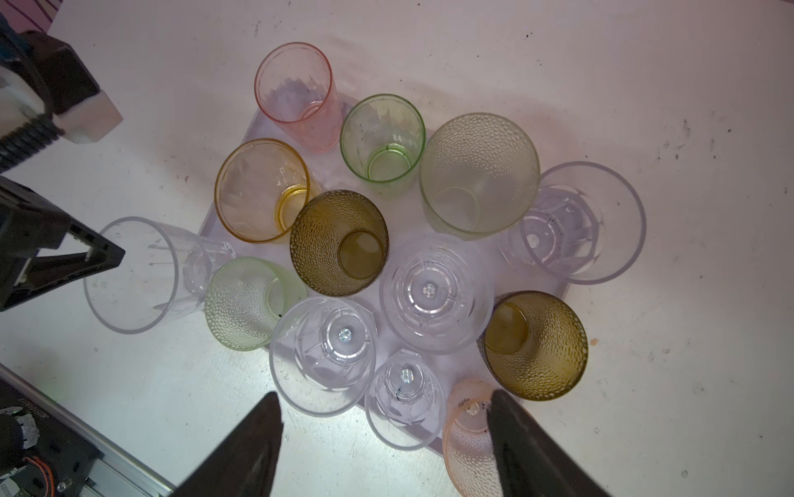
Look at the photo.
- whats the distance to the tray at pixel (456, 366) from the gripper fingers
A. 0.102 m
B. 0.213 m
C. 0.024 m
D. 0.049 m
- B
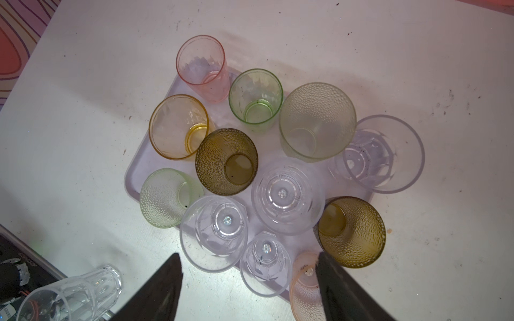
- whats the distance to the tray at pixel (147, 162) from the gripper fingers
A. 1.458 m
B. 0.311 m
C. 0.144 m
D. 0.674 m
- B
